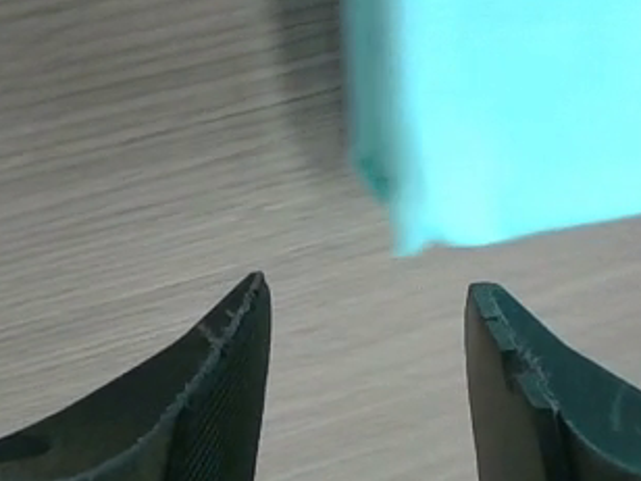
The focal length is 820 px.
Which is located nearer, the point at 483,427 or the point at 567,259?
the point at 483,427

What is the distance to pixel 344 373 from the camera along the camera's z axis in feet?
0.78

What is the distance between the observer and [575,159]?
207 millimetres

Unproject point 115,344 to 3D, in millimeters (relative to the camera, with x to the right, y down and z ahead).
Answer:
(-52, 26, 217)

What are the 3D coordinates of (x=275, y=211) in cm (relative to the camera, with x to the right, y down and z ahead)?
(-1.1, -0.8, 21.0)

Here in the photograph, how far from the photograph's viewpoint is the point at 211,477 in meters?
0.09

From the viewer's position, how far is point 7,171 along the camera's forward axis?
0.622ft

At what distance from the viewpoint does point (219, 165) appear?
201mm

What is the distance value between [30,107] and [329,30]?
6.9 cm

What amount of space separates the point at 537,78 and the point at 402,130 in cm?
3.6

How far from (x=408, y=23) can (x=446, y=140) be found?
0.100 ft

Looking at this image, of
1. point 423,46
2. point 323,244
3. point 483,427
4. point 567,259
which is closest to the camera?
point 483,427

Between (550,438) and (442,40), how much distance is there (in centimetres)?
12.8

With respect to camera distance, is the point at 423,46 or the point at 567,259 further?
the point at 567,259

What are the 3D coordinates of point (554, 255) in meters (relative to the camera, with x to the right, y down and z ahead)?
(0.069, 0.004, 0.237)

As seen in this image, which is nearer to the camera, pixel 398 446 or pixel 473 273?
pixel 473 273

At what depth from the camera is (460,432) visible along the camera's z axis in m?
0.26

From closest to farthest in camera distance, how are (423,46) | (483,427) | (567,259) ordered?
(483,427) → (423,46) → (567,259)

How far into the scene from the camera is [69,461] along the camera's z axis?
0.07m

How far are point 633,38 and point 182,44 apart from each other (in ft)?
0.36

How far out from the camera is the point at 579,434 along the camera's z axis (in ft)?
0.25

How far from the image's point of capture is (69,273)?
0.672ft

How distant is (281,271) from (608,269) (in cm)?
10.2
